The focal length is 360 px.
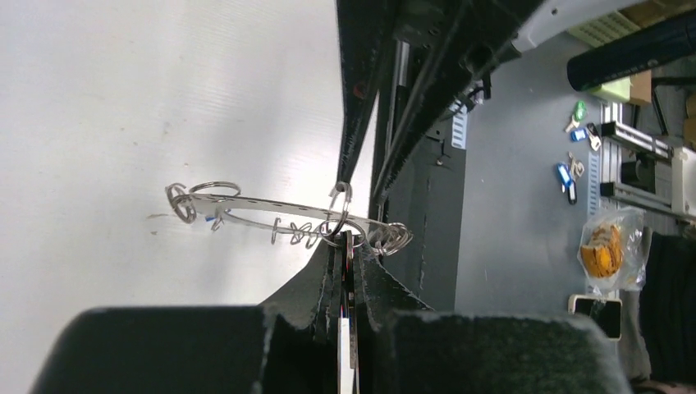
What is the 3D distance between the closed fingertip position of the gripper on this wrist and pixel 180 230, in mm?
257

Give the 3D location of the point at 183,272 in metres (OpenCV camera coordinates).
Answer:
(-0.164, 0.070, 0.345)

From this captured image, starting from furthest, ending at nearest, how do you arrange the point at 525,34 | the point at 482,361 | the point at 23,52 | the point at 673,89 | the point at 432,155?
the point at 673,89, the point at 432,155, the point at 525,34, the point at 23,52, the point at 482,361

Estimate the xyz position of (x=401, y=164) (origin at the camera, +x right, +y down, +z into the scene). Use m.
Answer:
(0.021, -0.015, 0.153)

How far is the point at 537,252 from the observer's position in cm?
60.4

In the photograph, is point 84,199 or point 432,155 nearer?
point 84,199

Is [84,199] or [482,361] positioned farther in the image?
[84,199]

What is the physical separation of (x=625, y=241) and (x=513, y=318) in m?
0.798

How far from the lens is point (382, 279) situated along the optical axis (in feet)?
0.315

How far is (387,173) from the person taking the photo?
158 millimetres

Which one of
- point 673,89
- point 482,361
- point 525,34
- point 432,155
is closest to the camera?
point 482,361

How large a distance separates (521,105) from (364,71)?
56.8cm

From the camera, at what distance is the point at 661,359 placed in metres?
0.840

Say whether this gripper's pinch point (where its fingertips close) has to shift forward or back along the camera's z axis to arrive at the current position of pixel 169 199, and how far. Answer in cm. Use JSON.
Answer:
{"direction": "forward", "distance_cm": 18.5}

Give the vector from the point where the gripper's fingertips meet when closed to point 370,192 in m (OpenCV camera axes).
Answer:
(0.024, -0.028, 0.303)

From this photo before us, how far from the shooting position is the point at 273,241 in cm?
38.7

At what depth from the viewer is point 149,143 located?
0.338 metres

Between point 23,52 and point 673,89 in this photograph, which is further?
point 673,89

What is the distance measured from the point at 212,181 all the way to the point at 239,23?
6.95 inches

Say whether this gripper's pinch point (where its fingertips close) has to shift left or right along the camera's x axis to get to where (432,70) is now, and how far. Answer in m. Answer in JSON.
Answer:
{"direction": "right", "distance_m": 0.029}

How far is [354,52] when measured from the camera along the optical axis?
126 millimetres

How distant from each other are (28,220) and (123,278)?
0.284ft

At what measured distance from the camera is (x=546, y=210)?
622mm

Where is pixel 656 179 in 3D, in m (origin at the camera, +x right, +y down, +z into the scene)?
(0.710, -0.049, 0.822)

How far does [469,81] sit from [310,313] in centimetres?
9.8

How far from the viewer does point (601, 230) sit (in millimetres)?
672

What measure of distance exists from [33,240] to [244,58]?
257 mm
